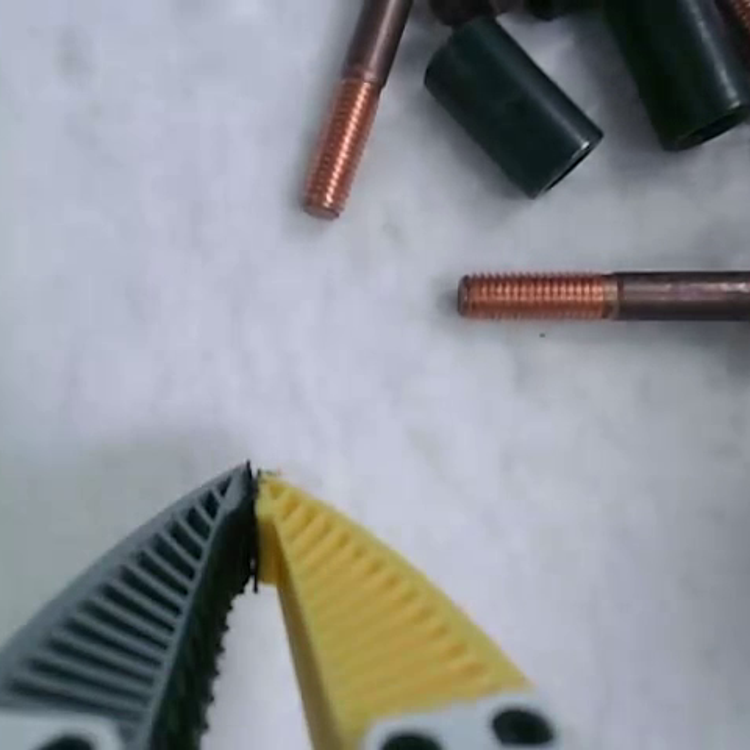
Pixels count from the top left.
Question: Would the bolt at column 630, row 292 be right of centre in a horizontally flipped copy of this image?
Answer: no

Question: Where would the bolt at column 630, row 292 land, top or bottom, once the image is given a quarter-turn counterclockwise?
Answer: top

